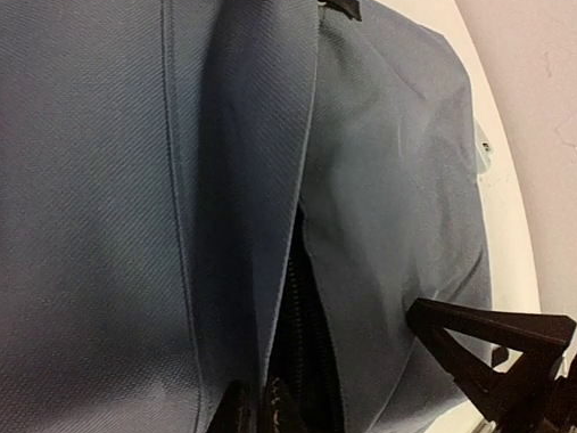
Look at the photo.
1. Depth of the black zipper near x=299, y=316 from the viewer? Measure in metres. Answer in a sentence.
The black zipper near x=299, y=316 has a depth from the camera of 0.130 m.
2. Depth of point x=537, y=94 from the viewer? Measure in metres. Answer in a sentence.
Point x=537, y=94 has a depth from the camera of 0.543 m.
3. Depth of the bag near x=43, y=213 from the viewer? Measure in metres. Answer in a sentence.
The bag near x=43, y=213 has a depth from the camera of 0.097 m.
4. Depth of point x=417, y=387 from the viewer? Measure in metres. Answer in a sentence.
Point x=417, y=387 has a depth from the camera of 0.165 m.
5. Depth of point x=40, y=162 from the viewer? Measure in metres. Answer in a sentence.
Point x=40, y=162 has a depth from the camera of 0.099 m.
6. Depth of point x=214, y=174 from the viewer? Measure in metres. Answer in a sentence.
Point x=214, y=174 has a depth from the camera of 0.124 m.
